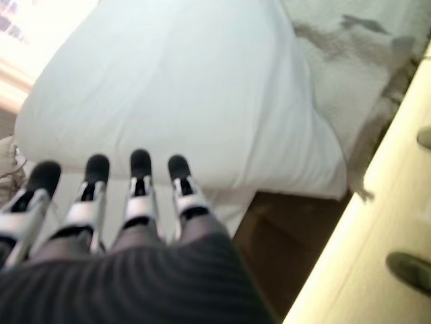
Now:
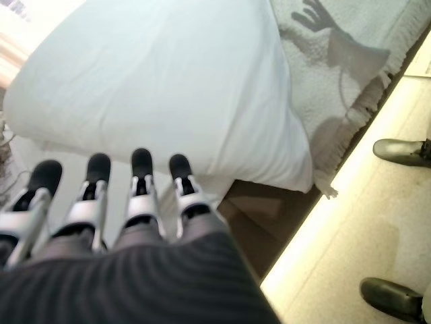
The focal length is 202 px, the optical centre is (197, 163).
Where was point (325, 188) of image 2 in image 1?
[359, 188]
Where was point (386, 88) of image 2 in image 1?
[410, 75]
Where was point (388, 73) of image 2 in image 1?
[412, 60]
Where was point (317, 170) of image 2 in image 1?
[350, 171]
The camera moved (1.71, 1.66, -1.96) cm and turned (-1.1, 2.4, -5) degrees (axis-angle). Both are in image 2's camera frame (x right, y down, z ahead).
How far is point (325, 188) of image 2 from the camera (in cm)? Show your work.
Match in image 1: (359, 188)
Lens distortion: small
Corrected for the turn = (359, 188) rotated by (1.1, -2.4, 5) degrees = (343, 197)
Disparity in x = 343 - 325 = 18 px
Pixels from centre = 343 - 197 = 146 px
Depth = (focal length * move right - pixels from centre * move ahead) / disparity = (202 * 1.71 - 146 * (-1.96)) / 18 = (345.42 - (-286.16)) / 18 = 631.58 / 18 = 35.1 cm
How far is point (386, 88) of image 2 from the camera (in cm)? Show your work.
Match in image 1: (410, 75)
Lens distortion: too large to triangulate
Estimated depth: about 34.9 cm
